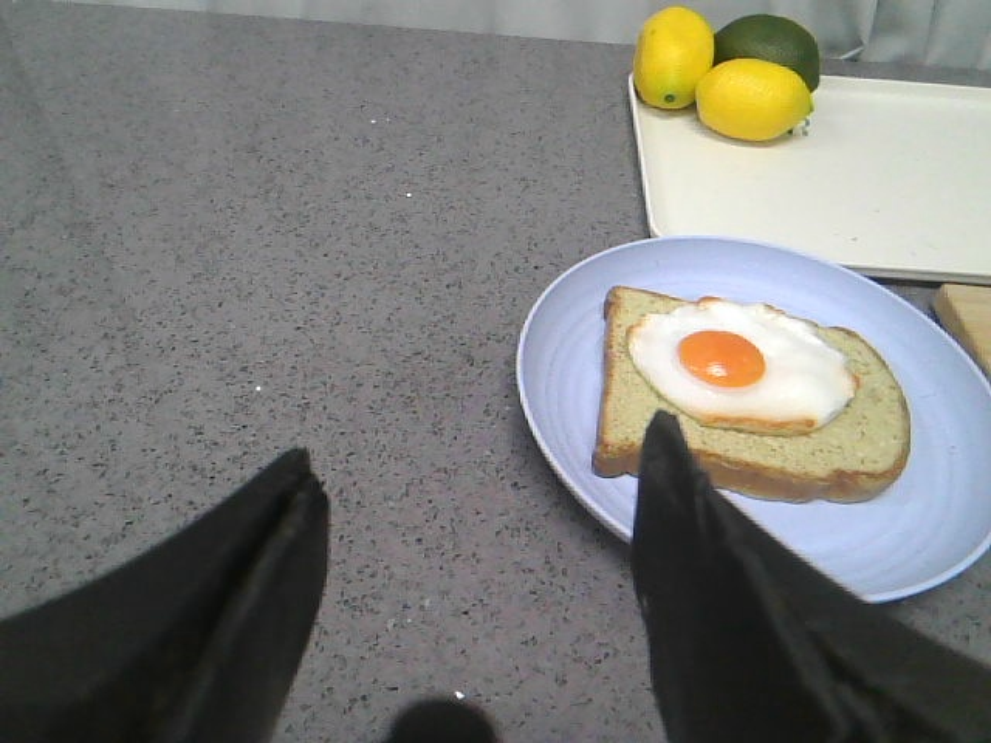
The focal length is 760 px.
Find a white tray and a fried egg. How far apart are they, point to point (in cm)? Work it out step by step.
White tray: at (878, 192), depth ~ 54.2 cm
Fried egg: at (751, 367), depth ~ 35.5 cm
Gap across the image ~ 19.1 cm
Depth gap = 54.2 - 35.5 = 18.7 cm
Straight-line distance = sqrt(gap across the image**2 + depth gap**2) = sqrt(19.1**2 + 18.7**2) = 26.7 cm
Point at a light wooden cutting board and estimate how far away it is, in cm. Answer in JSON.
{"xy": [962, 305], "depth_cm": 42.9}
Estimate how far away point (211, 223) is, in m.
0.479
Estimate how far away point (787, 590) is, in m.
0.080
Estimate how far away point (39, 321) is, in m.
0.407
